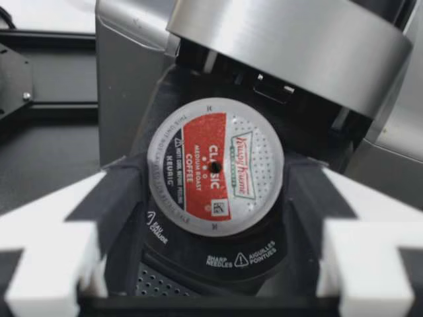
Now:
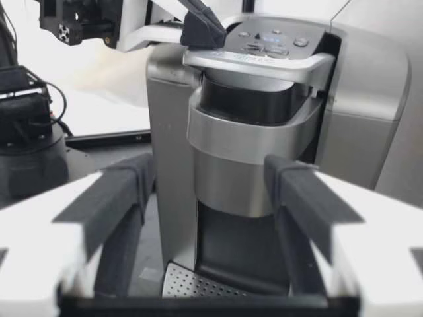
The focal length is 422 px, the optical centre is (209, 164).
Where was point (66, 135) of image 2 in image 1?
[6, 27]
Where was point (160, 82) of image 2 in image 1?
[117, 34]
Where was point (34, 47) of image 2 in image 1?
out of view
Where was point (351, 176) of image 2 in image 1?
hidden
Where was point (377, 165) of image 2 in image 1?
hidden
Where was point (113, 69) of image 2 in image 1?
out of view
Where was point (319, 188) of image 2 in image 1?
on the gripper
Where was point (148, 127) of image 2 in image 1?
hidden
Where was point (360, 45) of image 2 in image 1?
out of view
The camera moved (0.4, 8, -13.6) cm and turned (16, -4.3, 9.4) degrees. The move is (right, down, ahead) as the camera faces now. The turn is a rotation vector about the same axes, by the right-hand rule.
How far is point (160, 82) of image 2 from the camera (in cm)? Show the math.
In image 1: (117, 34)
Lens distortion: small
With the camera's turn undone = (117, 34) rotated by (-16, 4.3, -9.4) degrees = (143, 169)
Shift in y = 169 − 82 = 87 px
Pixels from centre = 169 − 164 = 5 px
Depth = (focal length × move down − pixels from centre × move ahead) ÷ shift = (422 × 8 − 5 × (-13.6)) ÷ 87 = (3376 − (-68)) ÷ 87 = 3444 ÷ 87 = 39.6 cm
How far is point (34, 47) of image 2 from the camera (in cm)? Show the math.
In image 1: out of view, so can't triangulate
Depth by eye ≈ 95.8 cm
